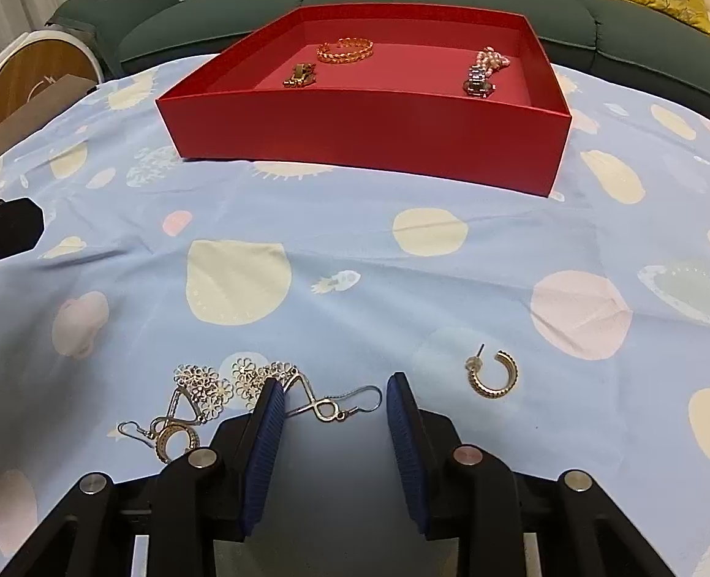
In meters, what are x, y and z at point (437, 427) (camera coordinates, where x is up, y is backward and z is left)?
(-0.034, -0.088, -0.021)

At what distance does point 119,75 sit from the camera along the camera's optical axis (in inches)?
38.43

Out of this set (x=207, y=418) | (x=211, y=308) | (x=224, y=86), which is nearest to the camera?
(x=207, y=418)

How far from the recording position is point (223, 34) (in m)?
0.795

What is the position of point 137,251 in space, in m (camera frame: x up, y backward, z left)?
(0.021, -0.182, 0.119)

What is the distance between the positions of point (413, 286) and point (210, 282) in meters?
0.089

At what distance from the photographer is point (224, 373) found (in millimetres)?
135

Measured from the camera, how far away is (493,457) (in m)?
0.073

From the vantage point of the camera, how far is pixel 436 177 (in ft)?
0.624

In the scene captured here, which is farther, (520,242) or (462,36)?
(462,36)

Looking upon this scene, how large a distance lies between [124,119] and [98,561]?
1.295 ft

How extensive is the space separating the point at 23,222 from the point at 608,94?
409 mm

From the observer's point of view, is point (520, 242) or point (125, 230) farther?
point (125, 230)

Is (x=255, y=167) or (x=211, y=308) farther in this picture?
(x=255, y=167)

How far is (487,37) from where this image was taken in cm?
29.5

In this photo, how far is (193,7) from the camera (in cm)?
85.0

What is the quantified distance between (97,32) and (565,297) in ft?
4.849

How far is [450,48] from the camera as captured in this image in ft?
1.036

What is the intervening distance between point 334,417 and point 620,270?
0.142 meters

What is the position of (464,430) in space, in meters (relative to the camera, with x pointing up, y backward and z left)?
(-0.046, -0.114, -0.036)

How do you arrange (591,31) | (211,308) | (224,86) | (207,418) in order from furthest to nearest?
(591,31) → (224,86) → (211,308) → (207,418)

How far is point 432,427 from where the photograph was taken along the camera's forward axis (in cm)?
8.8

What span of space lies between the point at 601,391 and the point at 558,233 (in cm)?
7.8
